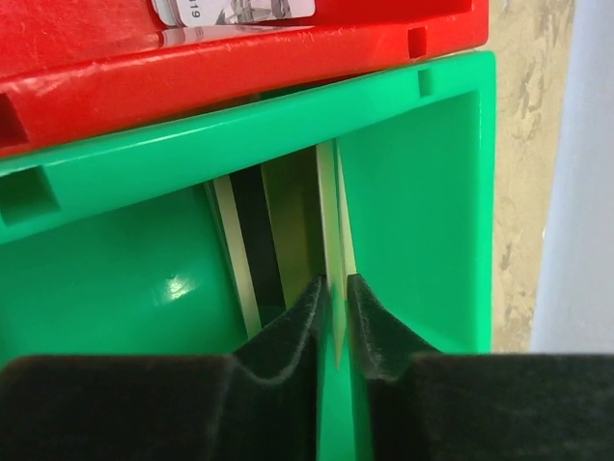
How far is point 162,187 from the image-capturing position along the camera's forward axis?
0.071 metres

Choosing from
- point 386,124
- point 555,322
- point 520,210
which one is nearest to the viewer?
point 386,124

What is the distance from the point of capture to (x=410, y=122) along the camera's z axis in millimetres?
141

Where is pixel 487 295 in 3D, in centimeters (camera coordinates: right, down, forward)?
(6.7, 2.4, 15.1)

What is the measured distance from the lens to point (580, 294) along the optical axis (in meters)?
0.385

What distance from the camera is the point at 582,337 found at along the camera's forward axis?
0.391 meters

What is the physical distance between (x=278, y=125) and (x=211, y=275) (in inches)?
3.93

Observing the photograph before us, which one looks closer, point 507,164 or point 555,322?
point 507,164

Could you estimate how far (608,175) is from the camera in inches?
13.59

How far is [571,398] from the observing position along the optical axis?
3.0 centimetres

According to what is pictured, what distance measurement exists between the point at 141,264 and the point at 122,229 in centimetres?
1.4

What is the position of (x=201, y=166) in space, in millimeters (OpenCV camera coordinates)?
(-18, -11, 74)

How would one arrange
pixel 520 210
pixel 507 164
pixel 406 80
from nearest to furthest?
1. pixel 406 80
2. pixel 507 164
3. pixel 520 210

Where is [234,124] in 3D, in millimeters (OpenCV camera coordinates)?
(-13, -19, 76)

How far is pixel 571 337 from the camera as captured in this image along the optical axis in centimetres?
40.1

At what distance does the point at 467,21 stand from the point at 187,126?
0.085 meters

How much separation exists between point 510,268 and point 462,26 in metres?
0.272

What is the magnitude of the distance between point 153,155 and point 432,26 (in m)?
0.078

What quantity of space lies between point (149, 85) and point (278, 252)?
0.111 metres

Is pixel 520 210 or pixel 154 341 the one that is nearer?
pixel 154 341

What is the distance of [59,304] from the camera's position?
0.451ft

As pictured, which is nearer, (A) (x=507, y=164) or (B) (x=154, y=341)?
(B) (x=154, y=341)

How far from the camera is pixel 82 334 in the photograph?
0.471ft
